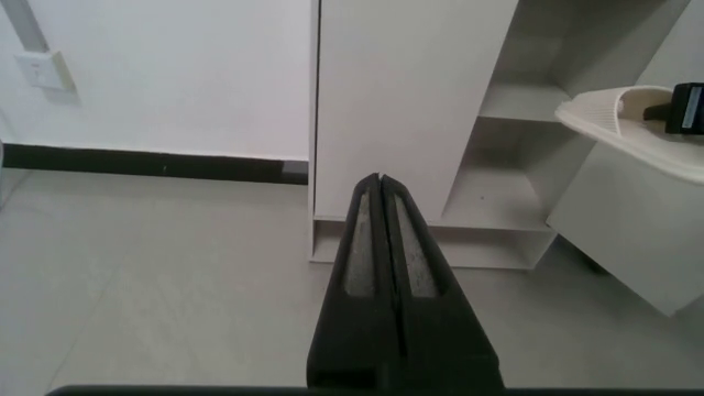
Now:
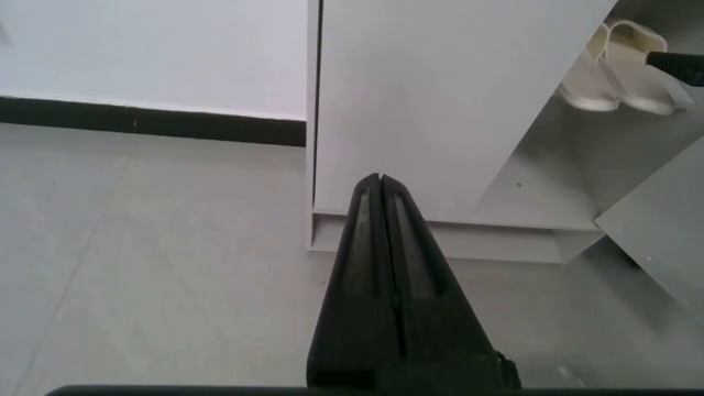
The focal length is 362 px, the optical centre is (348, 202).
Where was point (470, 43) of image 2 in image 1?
[418, 73]
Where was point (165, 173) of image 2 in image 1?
[188, 205]
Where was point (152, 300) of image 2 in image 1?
[175, 302]
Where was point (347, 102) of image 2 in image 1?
[338, 118]
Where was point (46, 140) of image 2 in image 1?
[90, 182]
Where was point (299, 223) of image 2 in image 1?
[300, 241]
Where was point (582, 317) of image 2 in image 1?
[552, 311]
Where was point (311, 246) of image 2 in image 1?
[312, 256]
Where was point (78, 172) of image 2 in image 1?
[115, 205]
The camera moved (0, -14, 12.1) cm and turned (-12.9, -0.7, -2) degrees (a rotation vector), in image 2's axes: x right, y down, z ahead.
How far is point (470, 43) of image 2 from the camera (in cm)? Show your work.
In image 1: (418, 73)
Lens distortion: small
Without the rotation = (418, 73) rotated by (12.9, 0.7, 2) degrees = (438, -26)
Parallax in y = -26 - 43 = -69 px
Pixels from centre = -26 - 202 = -228 px
Depth = (focal length * move down - pixels from centre * move ahead) / parallax = (362 * (-14) - (-228) * 12.1) / (-69) = (-5068 - (-2758.8)) / (-69) = -2309.2 / (-69) = 33.5 cm
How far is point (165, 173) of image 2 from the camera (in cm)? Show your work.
In image 1: (188, 205)
Lens distortion: small
Without the rotation = (188, 205) rotated by (12.9, 0.7, 2) degrees = (191, 117)
Parallax in y = 117 - 173 = -56 px
Pixels from centre = 117 - 202 = -85 px
Depth = (focal length * move down - pixels from centre * move ahead) / parallax = (362 * (-14) - (-85) * 12.1) / (-56) = (-5068 - (-1028.5)) / (-56) = -4039.5 / (-56) = 72.1 cm
